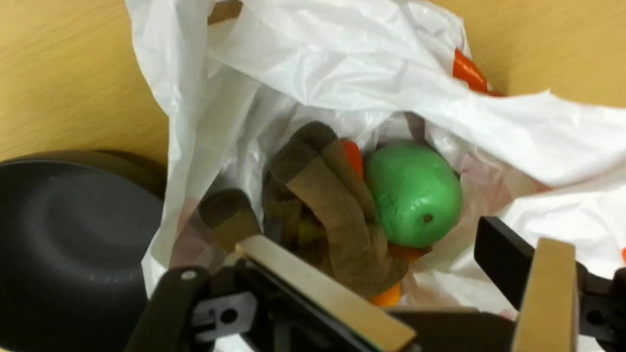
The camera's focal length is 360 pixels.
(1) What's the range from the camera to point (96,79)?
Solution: Looks like 25.3 centimeters.
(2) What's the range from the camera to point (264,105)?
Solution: Looks like 25.5 centimeters.
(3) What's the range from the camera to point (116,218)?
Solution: Looks like 29.6 centimeters.
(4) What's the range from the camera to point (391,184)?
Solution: Looks like 26.2 centimeters.
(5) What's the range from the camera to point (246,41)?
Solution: Looks like 22.6 centimeters.
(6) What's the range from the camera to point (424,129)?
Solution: Looks like 28.7 centimeters.
